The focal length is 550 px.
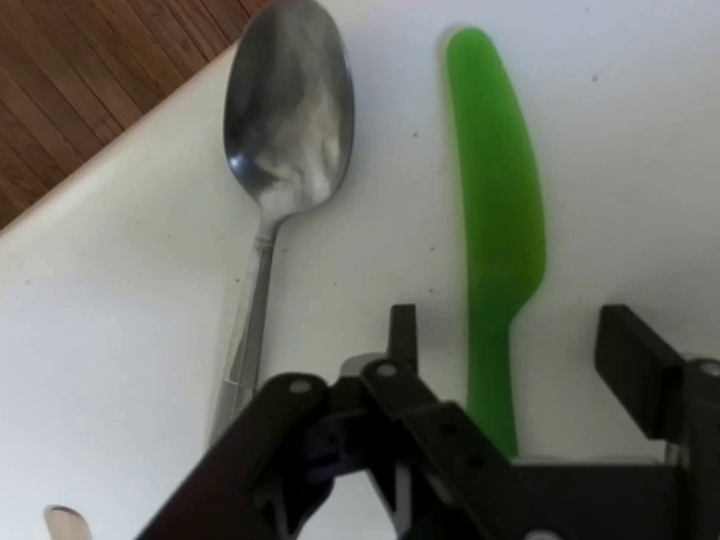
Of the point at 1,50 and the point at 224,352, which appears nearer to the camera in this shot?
the point at 224,352

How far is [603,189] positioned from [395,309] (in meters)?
0.067

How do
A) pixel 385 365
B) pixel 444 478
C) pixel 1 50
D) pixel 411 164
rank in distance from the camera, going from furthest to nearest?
1. pixel 1 50
2. pixel 411 164
3. pixel 385 365
4. pixel 444 478

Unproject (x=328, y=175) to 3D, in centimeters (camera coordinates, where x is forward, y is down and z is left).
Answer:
(14.1, -2.4, 0.8)

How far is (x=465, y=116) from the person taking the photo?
14.3 cm

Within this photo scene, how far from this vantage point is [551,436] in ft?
0.595

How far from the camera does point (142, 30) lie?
1.109 metres

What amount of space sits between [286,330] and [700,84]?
0.137m

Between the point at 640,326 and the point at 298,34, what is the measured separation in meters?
0.112

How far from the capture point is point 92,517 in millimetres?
233

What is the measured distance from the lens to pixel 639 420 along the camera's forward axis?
13.3cm

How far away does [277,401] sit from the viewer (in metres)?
0.112

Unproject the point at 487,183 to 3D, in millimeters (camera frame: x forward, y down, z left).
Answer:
(149, -24, -35)

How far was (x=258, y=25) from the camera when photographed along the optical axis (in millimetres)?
125

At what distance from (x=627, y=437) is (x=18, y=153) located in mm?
1411

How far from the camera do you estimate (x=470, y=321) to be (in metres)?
0.168

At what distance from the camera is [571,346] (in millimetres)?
166

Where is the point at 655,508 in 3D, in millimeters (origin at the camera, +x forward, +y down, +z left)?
(81, 37, -46)

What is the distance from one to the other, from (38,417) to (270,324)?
0.102 metres

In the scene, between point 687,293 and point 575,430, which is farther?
point 575,430

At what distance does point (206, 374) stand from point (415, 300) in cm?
7.8

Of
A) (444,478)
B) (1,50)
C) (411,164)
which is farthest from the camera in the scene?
(1,50)

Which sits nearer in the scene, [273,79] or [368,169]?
[273,79]
